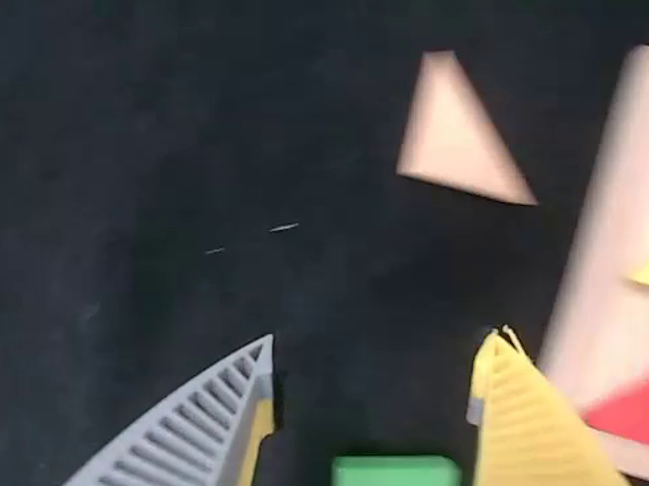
How much is the distance from the tan triangle located at (458,139) to the tray located at (643,218) (meters)? 0.058
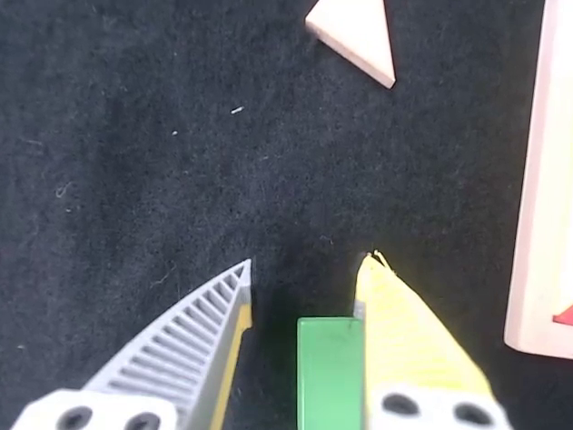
How much is the distance from the pale triangle located at (355,38) to the spot at (239,78) (meters)? 0.039
